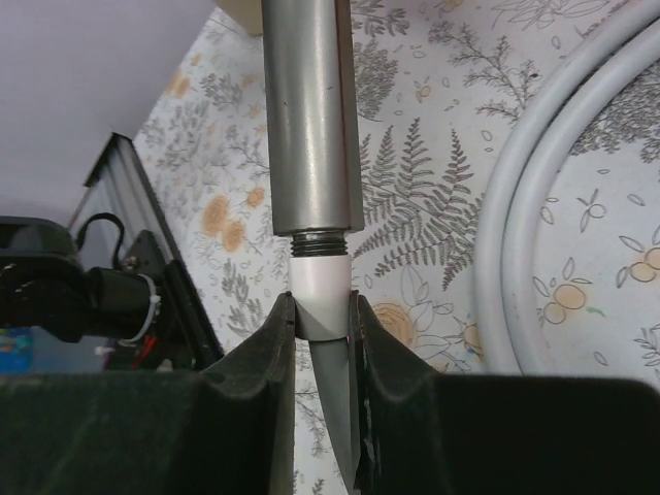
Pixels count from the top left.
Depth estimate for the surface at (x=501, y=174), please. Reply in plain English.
The distance between the lens and the surface at (x=501, y=174) is 20.4 centimeters.
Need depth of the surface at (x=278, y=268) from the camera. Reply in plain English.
From where the picture was taken, the surface at (x=278, y=268) is about 30.5 centimeters away.
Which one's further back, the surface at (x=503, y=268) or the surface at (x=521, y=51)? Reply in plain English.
Between the surface at (x=503, y=268) and the surface at (x=521, y=51), the more distant from the lens is the surface at (x=521, y=51).
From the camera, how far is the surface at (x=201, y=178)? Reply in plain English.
In camera coordinates, the surface at (x=201, y=178) has a depth of 41.1 centimeters.
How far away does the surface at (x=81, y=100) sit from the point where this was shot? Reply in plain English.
The range from the camera to the surface at (x=81, y=100) is 54.1 centimeters.
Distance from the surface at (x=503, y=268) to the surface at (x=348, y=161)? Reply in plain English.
The distance separating the surface at (x=348, y=161) and the surface at (x=503, y=268) is roughly 10.7 centimeters.
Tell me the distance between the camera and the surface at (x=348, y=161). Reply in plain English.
The surface at (x=348, y=161) is at a depth of 13.2 centimeters.
